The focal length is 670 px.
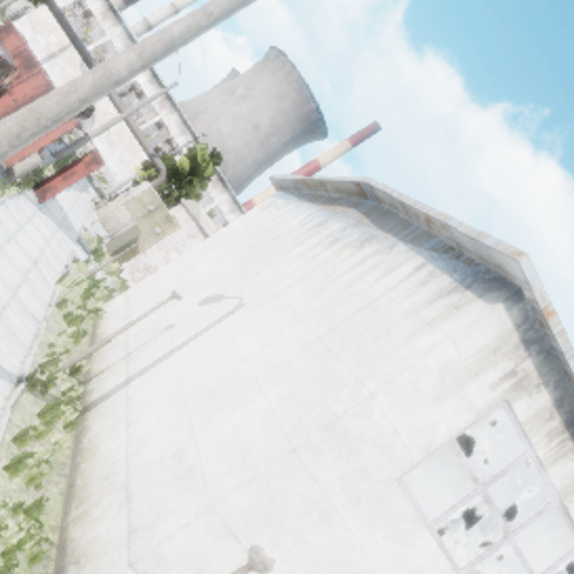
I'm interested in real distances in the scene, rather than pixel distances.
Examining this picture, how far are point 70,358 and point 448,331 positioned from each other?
11.6 m

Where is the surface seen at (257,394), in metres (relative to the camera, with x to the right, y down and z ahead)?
(-0.47, 1.82, 11.47)

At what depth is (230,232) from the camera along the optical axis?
23735 mm

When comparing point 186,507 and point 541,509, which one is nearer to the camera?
point 186,507

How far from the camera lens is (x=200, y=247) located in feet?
79.7

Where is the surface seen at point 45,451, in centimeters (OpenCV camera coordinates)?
(-421, 288, 1208)

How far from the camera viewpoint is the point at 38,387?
570 inches

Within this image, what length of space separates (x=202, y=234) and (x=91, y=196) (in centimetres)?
1669

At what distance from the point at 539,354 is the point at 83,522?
7.65 m

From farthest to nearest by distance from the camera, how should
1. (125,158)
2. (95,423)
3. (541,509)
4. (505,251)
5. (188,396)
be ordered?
(125,158)
(95,423)
(188,396)
(541,509)
(505,251)

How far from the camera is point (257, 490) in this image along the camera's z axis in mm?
9397

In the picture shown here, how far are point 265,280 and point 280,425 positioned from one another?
274 inches

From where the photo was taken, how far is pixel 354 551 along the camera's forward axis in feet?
32.8

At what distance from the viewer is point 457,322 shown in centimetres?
980

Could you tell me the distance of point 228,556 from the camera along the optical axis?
952cm

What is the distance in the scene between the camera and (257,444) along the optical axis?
32.8 ft

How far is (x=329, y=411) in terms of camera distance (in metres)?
9.70

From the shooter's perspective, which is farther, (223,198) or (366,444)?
(223,198)

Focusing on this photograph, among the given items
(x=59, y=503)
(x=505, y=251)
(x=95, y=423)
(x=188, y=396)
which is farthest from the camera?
(x=95, y=423)

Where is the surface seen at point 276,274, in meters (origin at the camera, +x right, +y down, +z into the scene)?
(-0.22, -0.31, 16.64)

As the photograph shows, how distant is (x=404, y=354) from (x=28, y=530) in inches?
235

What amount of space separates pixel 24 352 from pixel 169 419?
4402 millimetres

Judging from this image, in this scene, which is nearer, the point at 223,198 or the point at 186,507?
the point at 186,507
